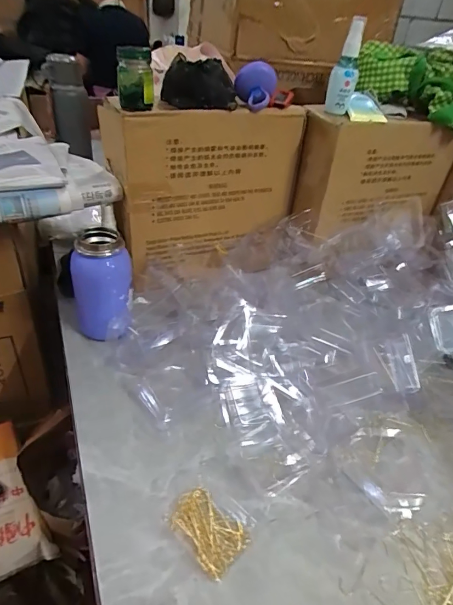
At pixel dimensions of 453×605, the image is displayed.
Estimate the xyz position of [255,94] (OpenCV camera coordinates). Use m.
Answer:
(0.043, -0.302, 0.582)

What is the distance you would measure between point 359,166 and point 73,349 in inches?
19.79

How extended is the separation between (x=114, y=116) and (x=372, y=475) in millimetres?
522

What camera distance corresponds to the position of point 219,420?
463 millimetres

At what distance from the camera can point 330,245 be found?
0.613 metres

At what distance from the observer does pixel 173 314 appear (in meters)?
0.566

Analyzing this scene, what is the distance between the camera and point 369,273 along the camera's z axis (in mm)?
636

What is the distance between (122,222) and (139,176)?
95 mm

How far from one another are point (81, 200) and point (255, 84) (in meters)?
0.296

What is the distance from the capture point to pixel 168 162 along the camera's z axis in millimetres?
552

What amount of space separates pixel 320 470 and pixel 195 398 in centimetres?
16.2

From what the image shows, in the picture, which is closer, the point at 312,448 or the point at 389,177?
the point at 312,448

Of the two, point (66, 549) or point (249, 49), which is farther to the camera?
point (249, 49)

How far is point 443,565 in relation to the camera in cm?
36.0

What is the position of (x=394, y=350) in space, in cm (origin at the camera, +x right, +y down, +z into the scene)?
(23.2, 6.6, 55.1)

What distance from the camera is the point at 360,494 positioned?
40.8 cm

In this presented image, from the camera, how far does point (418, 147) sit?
2.156ft

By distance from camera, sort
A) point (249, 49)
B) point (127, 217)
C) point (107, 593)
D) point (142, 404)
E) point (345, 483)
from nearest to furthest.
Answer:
point (107, 593), point (345, 483), point (142, 404), point (127, 217), point (249, 49)

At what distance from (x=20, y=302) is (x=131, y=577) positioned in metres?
0.475

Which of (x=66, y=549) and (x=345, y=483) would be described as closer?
(x=345, y=483)

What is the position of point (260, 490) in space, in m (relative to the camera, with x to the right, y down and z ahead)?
(0.034, 0.189, 0.401)

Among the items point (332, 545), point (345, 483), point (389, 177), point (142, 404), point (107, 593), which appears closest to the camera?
point (107, 593)

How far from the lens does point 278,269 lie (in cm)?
63.8
